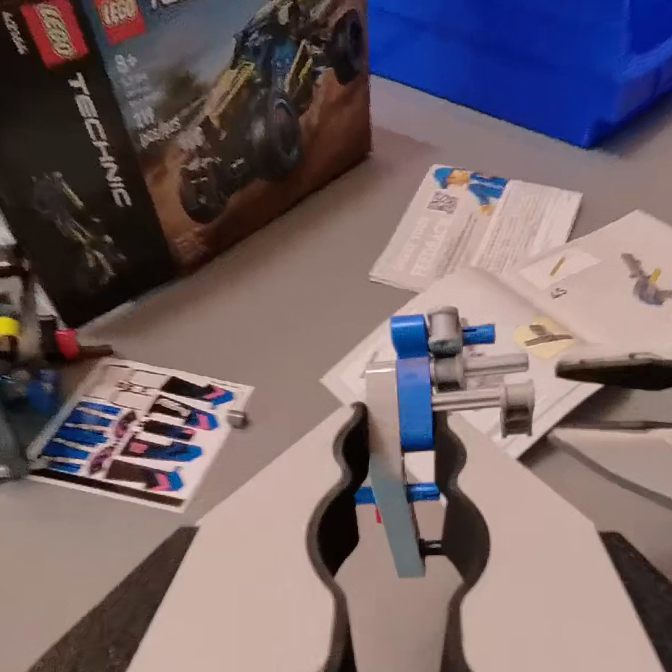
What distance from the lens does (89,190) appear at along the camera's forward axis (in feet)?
1.052

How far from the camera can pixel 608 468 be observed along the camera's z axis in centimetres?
13.3

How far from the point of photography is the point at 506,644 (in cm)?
6.7

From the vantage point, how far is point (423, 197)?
41.7 centimetres

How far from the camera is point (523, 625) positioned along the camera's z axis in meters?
0.069

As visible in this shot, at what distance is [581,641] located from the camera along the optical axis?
0.066m

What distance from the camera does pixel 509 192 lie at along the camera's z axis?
1.370 feet

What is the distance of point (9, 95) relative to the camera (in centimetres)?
28.4

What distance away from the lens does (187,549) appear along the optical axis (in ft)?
0.292
